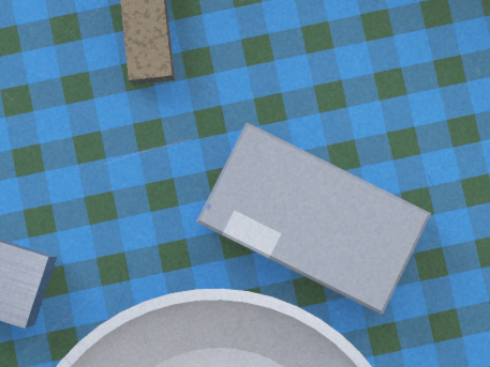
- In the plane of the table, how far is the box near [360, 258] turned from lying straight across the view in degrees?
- 27°
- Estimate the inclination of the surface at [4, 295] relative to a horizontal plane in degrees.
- 0°
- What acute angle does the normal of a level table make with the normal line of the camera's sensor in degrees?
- 4°
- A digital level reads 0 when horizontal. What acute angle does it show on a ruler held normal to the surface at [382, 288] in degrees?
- 90°
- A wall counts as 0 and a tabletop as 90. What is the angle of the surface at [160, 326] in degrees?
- 45°
